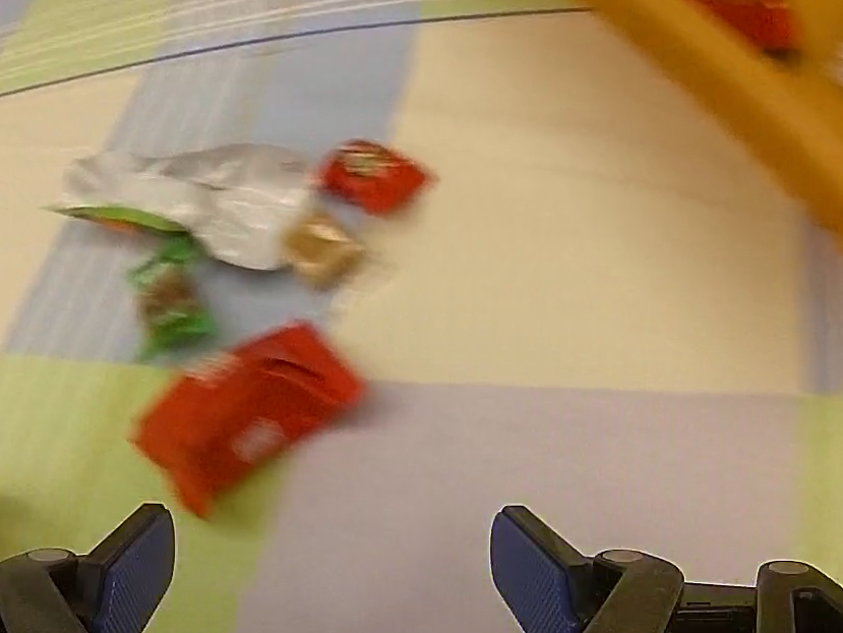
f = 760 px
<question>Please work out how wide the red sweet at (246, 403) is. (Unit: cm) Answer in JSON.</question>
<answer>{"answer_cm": 3.5}</answer>
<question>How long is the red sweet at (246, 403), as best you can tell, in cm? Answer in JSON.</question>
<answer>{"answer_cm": 6.2}</answer>
